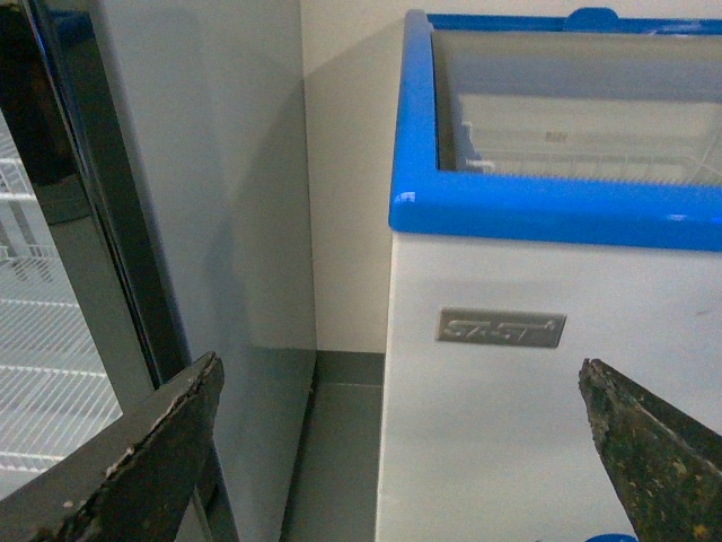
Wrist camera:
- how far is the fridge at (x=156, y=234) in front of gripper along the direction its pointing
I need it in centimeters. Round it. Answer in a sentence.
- In the pointing direction, the distance still to close between the jaws and the fridge at (x=156, y=234) is 19 centimeters.
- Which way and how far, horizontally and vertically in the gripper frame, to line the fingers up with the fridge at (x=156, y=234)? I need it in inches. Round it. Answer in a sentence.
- The alignment correction needed for the fridge at (x=156, y=234) in the gripper's own frame is 6 inches to the left and 2 inches down.
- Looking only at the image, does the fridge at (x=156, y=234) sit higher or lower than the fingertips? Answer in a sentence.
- The fridge at (x=156, y=234) is higher in the image.
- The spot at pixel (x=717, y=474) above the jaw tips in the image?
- No.
